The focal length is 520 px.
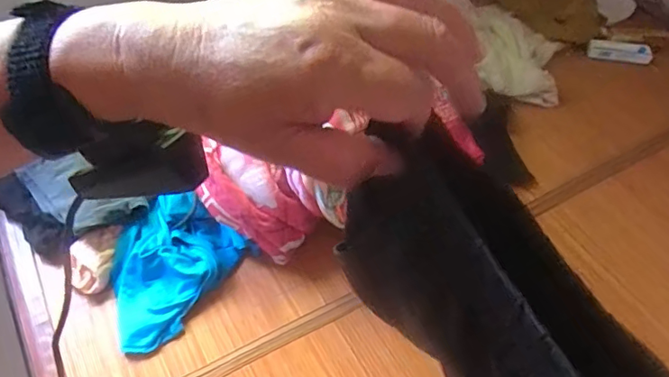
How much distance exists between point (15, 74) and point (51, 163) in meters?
0.644

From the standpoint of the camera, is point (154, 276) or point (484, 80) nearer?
point (154, 276)

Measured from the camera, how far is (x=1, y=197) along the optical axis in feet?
2.585

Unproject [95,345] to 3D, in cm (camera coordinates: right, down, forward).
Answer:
(-31.5, 20.7, 68.6)

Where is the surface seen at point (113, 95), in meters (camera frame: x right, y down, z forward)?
(-0.092, -0.039, 0.218)

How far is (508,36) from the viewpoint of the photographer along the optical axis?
1126 mm

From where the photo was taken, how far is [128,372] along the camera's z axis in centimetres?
67.9

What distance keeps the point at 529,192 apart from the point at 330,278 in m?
0.389

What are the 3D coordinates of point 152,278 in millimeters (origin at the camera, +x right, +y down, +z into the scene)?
(-261, 129, 750)

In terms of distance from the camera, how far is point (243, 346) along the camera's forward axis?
2.355ft

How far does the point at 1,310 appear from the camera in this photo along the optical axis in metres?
1.335

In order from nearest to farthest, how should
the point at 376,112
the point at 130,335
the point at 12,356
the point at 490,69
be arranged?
the point at 376,112
the point at 130,335
the point at 490,69
the point at 12,356

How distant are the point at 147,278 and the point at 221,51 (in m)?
0.621

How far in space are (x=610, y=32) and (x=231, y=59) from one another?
124.2cm

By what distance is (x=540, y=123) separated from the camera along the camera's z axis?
1045mm

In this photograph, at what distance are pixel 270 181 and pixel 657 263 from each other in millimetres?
654

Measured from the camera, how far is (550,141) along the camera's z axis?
3.351 feet

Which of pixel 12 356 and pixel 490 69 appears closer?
pixel 490 69

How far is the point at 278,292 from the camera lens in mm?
780

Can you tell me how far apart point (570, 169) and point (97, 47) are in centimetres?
94.7

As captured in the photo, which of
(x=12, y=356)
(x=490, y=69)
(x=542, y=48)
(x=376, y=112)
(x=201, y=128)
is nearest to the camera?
(x=376, y=112)

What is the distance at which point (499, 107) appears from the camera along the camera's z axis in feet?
3.379
